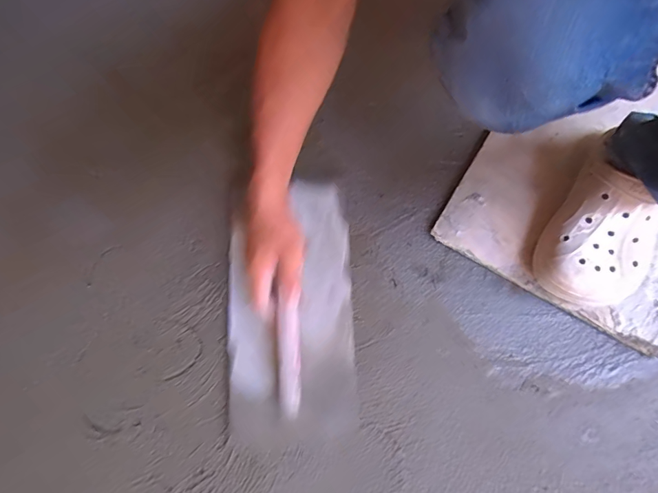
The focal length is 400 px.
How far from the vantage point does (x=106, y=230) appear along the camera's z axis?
55.6cm

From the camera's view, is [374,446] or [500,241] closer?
[374,446]

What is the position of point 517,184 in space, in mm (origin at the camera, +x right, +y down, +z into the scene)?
(266, -87, 565)

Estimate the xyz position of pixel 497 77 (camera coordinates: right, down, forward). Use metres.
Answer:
(0.121, -0.121, 0.288)

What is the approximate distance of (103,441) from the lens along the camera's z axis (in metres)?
0.467

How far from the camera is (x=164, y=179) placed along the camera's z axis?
58.9 centimetres

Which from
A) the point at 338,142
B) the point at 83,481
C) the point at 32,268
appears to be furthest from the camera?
the point at 32,268

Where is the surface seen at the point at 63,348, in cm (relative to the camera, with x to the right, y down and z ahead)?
(-33.6, 12.9, 50.7)

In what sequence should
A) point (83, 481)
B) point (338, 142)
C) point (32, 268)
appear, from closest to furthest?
point (83, 481) → point (338, 142) → point (32, 268)

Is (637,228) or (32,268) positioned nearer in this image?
(637,228)

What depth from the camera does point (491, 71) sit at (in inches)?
11.32

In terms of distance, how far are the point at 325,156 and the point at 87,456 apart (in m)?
0.477

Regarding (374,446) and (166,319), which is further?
(166,319)

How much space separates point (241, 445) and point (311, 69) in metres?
0.423

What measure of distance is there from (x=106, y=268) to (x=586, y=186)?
62.5 cm

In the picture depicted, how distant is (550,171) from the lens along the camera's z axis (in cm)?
56.4

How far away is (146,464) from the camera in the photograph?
18.11 inches

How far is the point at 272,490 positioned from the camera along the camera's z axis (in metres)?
0.447

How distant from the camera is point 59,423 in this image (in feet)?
1.535

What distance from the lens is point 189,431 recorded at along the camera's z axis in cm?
47.1

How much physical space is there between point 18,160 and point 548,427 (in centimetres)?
81.8

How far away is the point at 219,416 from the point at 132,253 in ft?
0.815

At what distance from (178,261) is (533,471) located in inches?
19.63
